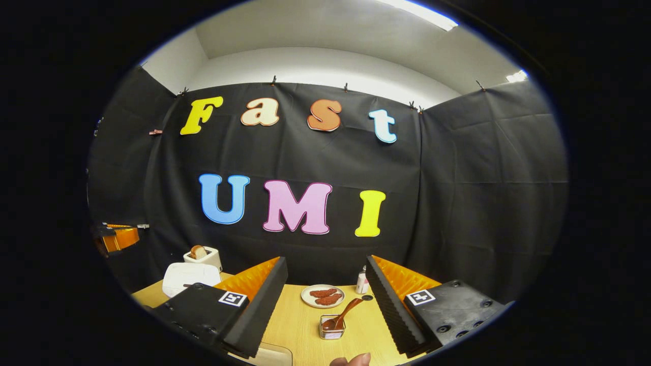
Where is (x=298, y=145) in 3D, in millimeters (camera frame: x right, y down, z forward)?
(-153, -260, 853)

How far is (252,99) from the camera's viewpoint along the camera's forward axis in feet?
2.69

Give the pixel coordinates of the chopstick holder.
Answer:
(332,328)

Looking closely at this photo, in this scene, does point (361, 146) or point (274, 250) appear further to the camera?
point (361, 146)

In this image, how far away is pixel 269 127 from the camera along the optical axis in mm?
834

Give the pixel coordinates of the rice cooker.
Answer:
[190, 276]

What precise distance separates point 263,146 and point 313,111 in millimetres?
381

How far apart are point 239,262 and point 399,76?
2.21m

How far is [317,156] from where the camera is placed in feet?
2.86

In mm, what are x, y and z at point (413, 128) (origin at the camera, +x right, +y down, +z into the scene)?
(651, -502, 1025)

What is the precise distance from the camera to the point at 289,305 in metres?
0.51

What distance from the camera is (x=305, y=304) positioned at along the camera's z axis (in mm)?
531

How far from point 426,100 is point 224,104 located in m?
1.71

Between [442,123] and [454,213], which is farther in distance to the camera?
[442,123]

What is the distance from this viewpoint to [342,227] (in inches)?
34.22

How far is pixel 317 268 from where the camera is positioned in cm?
83.3

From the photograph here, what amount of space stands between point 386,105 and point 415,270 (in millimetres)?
1334

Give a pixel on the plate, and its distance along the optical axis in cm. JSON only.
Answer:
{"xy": [323, 296], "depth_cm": 59.2}

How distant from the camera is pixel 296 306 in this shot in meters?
0.50
